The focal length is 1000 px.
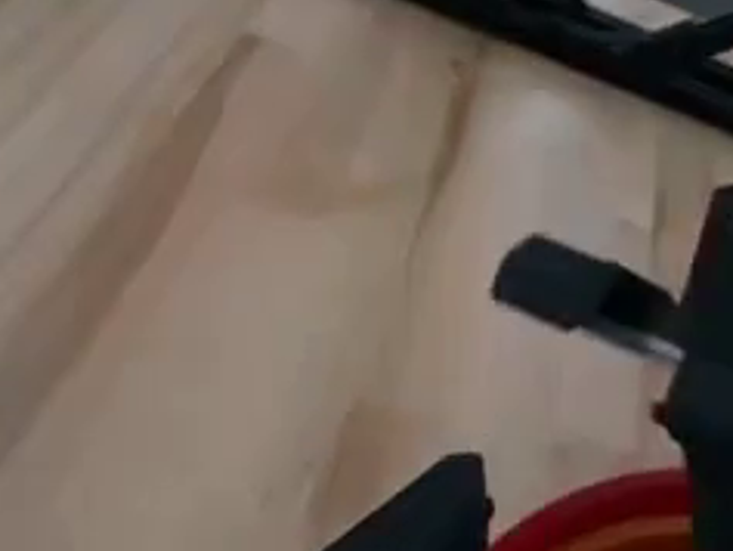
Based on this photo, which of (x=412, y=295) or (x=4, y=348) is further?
(x=412, y=295)

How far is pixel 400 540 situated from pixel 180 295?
16.10 inches

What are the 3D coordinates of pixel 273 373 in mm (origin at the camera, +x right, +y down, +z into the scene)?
(-39, 44, 460)

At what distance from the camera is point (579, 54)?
0.76 metres

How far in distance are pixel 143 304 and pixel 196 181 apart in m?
0.10

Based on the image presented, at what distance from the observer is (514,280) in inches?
10.60

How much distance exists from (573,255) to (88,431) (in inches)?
9.06

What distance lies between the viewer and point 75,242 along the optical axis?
1.608ft

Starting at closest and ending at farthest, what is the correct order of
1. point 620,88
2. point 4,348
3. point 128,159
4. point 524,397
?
point 4,348, point 524,397, point 128,159, point 620,88

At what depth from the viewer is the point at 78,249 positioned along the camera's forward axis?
48.8 centimetres

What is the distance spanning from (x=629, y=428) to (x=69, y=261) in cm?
27.3

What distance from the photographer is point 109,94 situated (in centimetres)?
57.8

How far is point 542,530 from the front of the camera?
29.4 centimetres

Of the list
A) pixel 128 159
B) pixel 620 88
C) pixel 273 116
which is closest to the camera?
pixel 128 159

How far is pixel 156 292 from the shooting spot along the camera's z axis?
0.48 m

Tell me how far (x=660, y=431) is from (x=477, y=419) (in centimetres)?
10.1

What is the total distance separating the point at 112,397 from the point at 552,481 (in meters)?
0.19

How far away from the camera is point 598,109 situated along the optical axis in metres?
0.72

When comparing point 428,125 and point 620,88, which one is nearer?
point 428,125

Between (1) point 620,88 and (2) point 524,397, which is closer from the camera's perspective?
(2) point 524,397

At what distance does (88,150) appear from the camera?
539 millimetres

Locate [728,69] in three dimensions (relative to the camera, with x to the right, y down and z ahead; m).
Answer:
(0.295, -0.170, 0.791)

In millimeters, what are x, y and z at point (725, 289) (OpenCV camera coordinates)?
(72, 3, 192)
